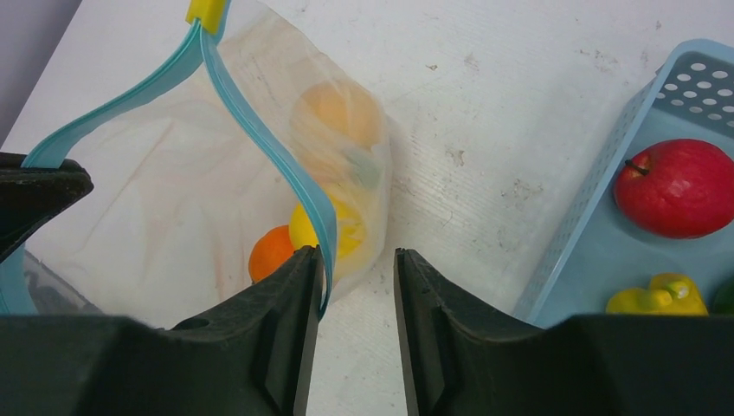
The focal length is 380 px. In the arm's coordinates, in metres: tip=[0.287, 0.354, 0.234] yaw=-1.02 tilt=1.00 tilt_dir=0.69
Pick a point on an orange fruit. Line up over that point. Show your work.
Orange fruit: at (273, 250)
Where the gripper would land: (409, 250)
Offset right in the image ≈ -0.113 m
Offset up in the image ≈ -0.001 m
Image right, in the arm's axes = (cos(yaw), sin(yaw)) = (cos(-1.02), sin(-1.02)) = (0.523, -0.852)
Image up, in the arm's axes = (-sin(yaw), cos(yaw)) = (0.852, 0.523)
Move = offset right · image right + offset up · image up = -0.113 · (0.523, -0.852) + (-0.001) · (0.852, 0.523) = (-0.060, 0.096) m
Target = tip + move = (0.287, 0.354) + (-0.060, 0.096) = (0.227, 0.450) m
Distance to move = √((-0.060)² + 0.096²) = 0.113 m
Lined up before the move (within 0.02 m)? 0.113 ≥ 0.02, so no
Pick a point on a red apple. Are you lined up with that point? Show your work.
Red apple: at (673, 185)
Where the gripper would land: (409, 250)
Offset right in the image ≈ 0.196 m
Offset up in the image ≈ 0.046 m
Image right, in the arm's axes = (cos(yaw), sin(yaw)) = (cos(-1.02), sin(-1.02)) = (0.523, -0.852)
Image up, in the arm's axes = (-sin(yaw), cos(yaw)) = (0.852, 0.523)
Move = offset right · image right + offset up · image up = 0.196 · (0.523, -0.852) + 0.046 · (0.852, 0.523) = (0.142, -0.143) m
Target = tip + move = (0.287, 0.354) + (0.142, -0.143) = (0.429, 0.211) m
Distance to move = √(0.142² + (-0.143)²) = 0.202 m
Lined up (within 0.02 m)? 0.202 ≥ 0.02, so no
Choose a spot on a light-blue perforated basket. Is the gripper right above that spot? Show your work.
Light-blue perforated basket: at (605, 257)
Where the gripper would land: (409, 250)
Offset right in the image ≈ 0.175 m
Offset up in the image ≈ -0.006 m
Image right, in the arm's axes = (cos(yaw), sin(yaw)) = (cos(-1.02), sin(-1.02)) = (0.523, -0.852)
Image up, in the arm's axes = (-sin(yaw), cos(yaw)) = (0.852, 0.523)
Move = offset right · image right + offset up · image up = 0.175 · (0.523, -0.852) + (-0.006) · (0.852, 0.523) = (0.086, -0.152) m
Target = tip + move = (0.287, 0.354) + (0.086, -0.152) = (0.373, 0.202) m
Distance to move = √(0.086² + (-0.152)²) = 0.175 m
Lined up (within 0.02 m)? 0.175 ≥ 0.02, so no
